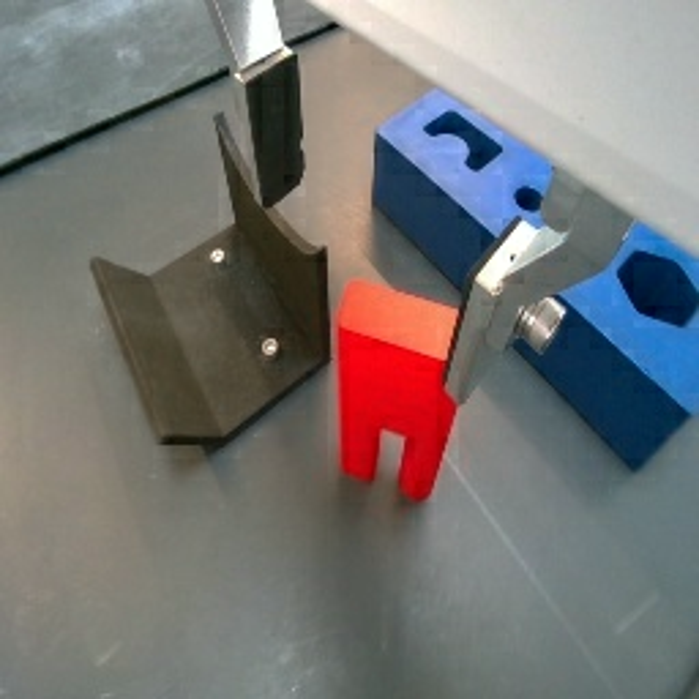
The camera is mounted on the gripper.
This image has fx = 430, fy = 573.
Prompt: In terms of depth, which comes first from the camera: the spot at 435,118 or the spot at 318,312?
Response: Closer: the spot at 318,312

Prompt: Camera distance of the spot at 274,178 (cm)?
Response: 15.5 cm from the camera.

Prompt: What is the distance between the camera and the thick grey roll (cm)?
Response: No thick grey roll in view, so I can't say.

Prompt: Point to the peg, then give the depth in cm.
Response: 397,394, 17.8 cm

